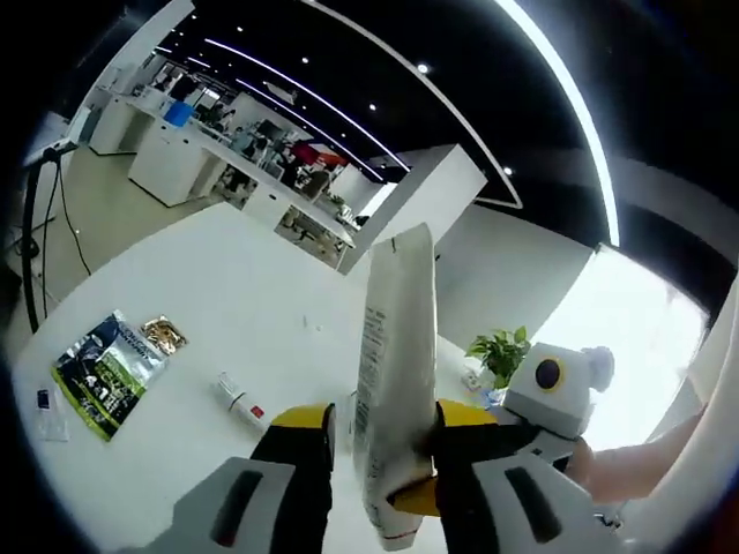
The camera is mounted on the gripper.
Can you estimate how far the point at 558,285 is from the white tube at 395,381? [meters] Approximately 2.880 m.
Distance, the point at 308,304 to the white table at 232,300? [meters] Somewhere around 0.260 m.
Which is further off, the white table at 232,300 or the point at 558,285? The point at 558,285 is more distant.
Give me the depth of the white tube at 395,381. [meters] I'd say 0.093 m.
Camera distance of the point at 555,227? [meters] It's 2.519 m away.
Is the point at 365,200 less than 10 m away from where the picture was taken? Yes
